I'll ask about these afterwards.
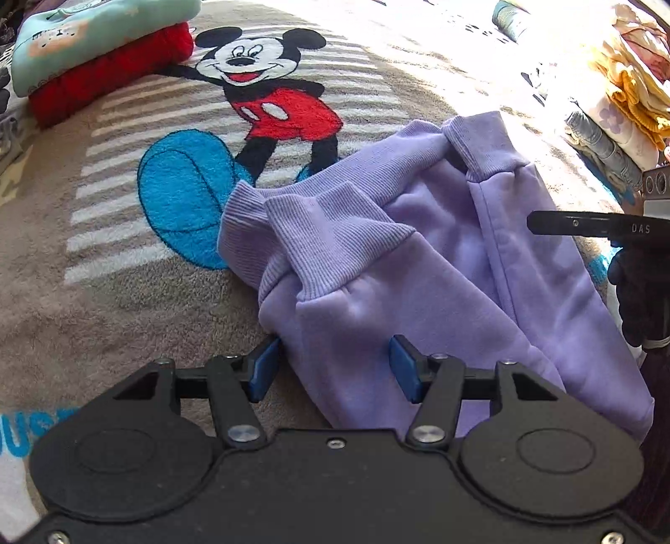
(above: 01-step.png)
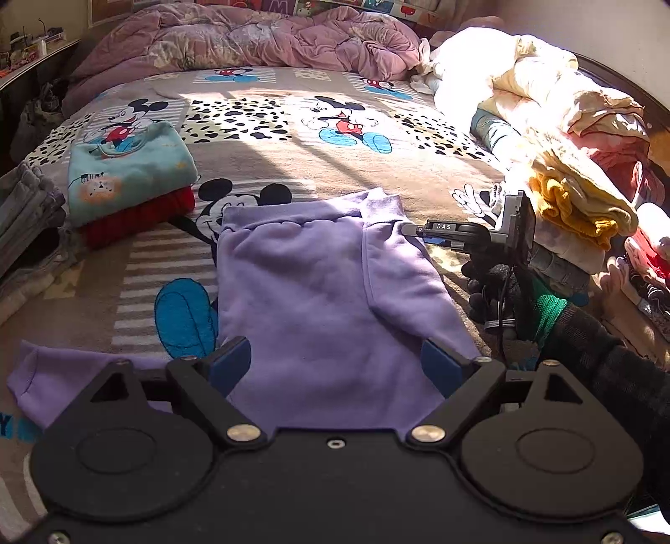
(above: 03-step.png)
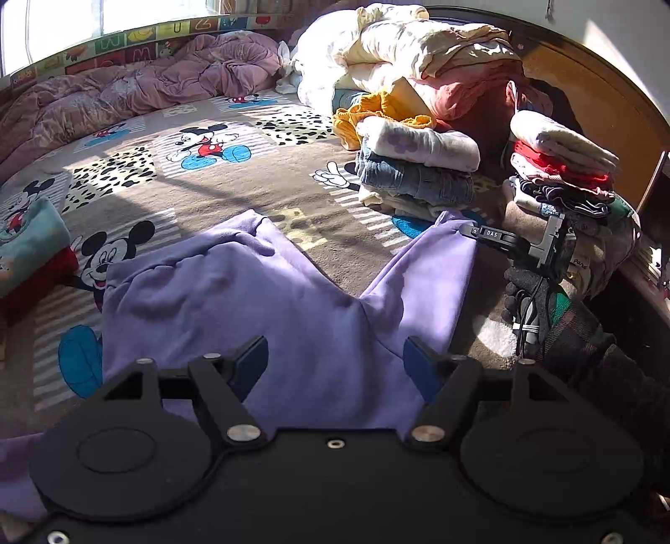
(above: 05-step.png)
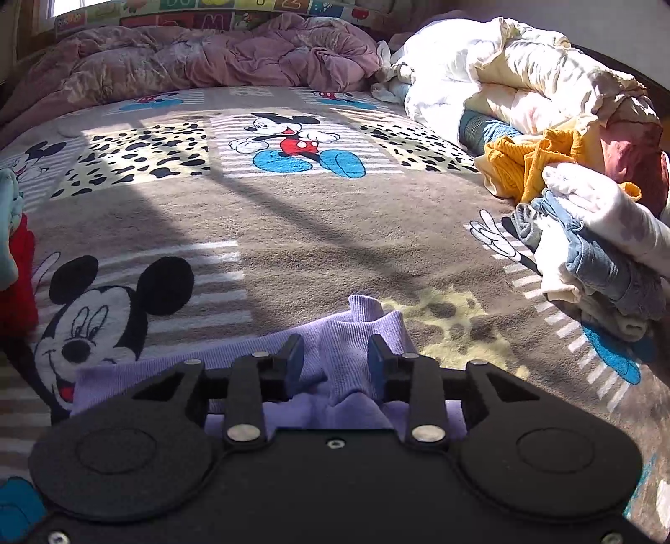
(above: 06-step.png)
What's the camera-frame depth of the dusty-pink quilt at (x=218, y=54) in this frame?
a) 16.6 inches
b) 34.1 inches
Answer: b)
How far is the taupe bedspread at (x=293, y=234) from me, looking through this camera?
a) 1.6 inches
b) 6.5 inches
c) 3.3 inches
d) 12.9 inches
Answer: d)
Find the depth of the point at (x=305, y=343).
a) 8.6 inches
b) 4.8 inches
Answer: a)
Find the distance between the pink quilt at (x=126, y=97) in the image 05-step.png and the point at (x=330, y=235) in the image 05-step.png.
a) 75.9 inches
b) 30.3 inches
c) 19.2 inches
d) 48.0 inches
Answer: d)
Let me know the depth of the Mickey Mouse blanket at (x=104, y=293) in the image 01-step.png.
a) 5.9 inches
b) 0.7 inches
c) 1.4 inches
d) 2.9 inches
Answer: a)
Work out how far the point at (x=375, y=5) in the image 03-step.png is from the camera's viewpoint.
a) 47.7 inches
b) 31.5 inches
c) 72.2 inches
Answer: a)
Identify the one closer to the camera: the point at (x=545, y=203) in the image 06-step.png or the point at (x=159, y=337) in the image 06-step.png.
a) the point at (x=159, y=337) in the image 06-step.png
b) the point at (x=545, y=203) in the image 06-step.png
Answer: a)
